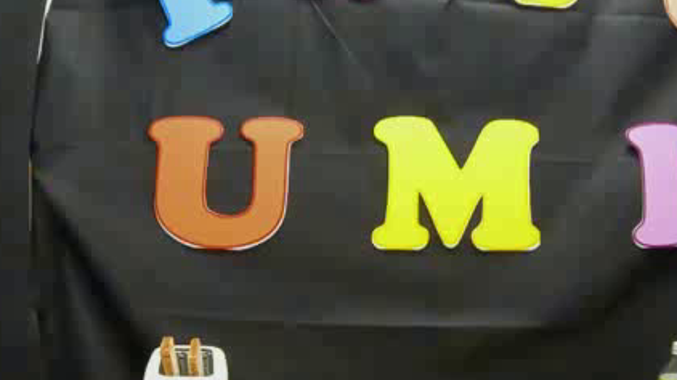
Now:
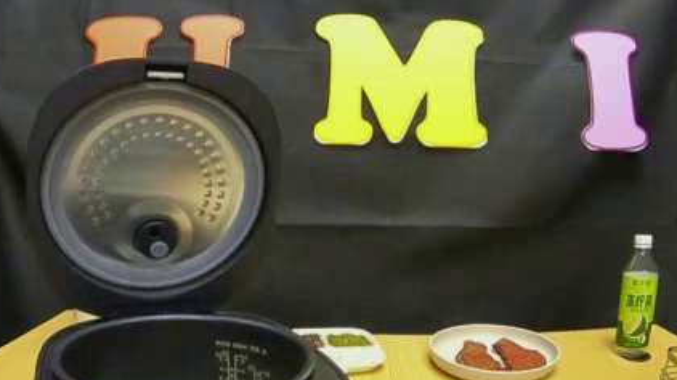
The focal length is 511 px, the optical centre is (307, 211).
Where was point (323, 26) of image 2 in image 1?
[381, 129]
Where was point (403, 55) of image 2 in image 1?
[460, 158]
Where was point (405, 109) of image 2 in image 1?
[460, 214]
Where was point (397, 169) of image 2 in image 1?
[451, 271]
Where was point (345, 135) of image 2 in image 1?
[402, 240]
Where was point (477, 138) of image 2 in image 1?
[530, 241]
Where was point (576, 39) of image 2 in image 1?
[631, 133]
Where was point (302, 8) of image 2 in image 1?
[360, 109]
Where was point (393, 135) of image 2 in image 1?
[449, 240]
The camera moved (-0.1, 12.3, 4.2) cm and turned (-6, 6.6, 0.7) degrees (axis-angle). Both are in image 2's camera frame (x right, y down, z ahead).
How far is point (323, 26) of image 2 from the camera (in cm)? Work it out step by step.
In image 1: (381, 129)
Lens distortion: too large to triangulate
Depth ≈ 98.2 cm
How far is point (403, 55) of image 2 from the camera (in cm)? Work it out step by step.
In image 1: (460, 158)
Lens distortion: too large to triangulate
Depth ≈ 99.6 cm
